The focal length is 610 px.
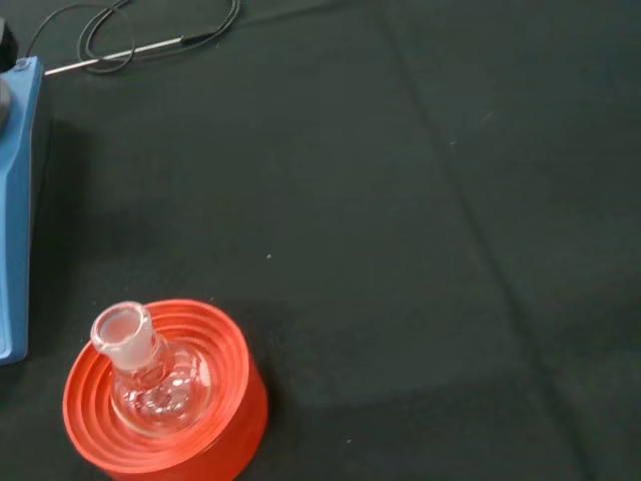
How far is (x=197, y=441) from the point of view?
0.289 meters

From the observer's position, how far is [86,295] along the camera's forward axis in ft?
1.343

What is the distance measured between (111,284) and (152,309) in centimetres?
9.2

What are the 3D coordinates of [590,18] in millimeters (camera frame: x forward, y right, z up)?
(532, 230, 192)

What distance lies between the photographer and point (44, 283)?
1.378 feet

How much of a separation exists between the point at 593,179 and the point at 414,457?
0.229 metres

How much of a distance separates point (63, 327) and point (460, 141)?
0.999 ft

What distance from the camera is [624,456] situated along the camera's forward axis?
306 mm

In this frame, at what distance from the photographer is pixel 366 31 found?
1.836 ft

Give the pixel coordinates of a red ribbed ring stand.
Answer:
[167,453]

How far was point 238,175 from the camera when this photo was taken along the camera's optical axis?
463mm

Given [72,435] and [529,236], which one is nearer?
[72,435]

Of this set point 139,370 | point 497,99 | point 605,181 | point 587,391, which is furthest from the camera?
point 497,99

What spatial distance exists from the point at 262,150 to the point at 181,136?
72 millimetres

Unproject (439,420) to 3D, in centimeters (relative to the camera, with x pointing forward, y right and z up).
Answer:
(32.8, 6.2, -9.6)

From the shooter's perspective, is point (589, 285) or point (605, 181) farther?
point (605, 181)

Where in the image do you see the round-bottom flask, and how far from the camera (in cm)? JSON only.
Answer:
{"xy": [143, 376], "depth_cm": 29.0}

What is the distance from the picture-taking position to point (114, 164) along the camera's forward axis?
1.594 feet

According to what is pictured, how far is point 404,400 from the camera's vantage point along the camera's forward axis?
337mm
